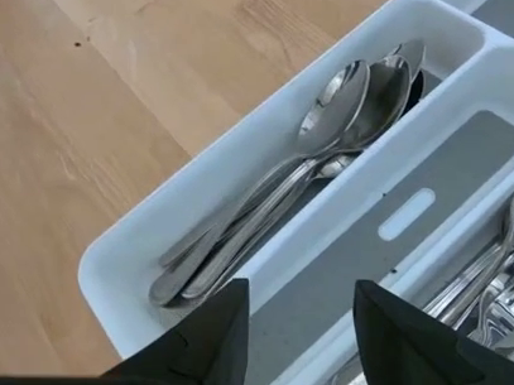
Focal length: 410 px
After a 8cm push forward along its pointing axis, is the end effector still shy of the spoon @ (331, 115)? yep
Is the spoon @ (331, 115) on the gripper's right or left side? right
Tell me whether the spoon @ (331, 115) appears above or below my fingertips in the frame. above
